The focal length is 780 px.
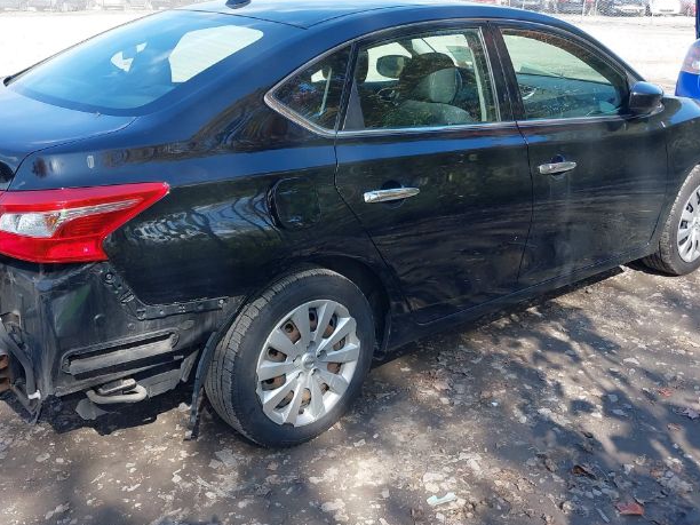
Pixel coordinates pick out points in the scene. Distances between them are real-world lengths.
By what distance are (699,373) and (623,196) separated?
102 centimetres

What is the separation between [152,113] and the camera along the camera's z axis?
9.08 ft

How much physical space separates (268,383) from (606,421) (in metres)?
1.54

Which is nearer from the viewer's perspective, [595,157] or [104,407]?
[104,407]

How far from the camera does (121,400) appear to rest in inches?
109

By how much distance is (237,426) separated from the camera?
3066 mm

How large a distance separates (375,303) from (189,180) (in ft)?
3.72

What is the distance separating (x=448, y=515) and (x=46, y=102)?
2.25 metres

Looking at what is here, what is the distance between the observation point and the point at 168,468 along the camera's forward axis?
3105 millimetres

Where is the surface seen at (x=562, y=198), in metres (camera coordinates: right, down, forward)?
(1.07, -0.32, 3.97)

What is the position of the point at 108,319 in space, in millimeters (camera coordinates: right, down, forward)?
(-809, 191, 2583)

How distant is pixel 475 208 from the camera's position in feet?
11.7

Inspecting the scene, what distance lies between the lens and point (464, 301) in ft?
12.3

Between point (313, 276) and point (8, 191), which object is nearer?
point (8, 191)

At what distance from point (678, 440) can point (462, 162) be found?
1.50 metres

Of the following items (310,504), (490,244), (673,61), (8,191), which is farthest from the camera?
(673,61)

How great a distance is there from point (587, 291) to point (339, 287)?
7.91 ft

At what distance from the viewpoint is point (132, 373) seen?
8.94 ft

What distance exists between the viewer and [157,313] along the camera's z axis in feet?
8.77

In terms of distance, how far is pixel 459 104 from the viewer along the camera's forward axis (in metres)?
3.56

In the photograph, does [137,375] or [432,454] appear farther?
[432,454]

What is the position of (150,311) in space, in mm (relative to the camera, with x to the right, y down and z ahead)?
(-686, 169, 2658)

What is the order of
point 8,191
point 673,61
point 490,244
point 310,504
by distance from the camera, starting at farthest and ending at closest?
1. point 673,61
2. point 490,244
3. point 310,504
4. point 8,191
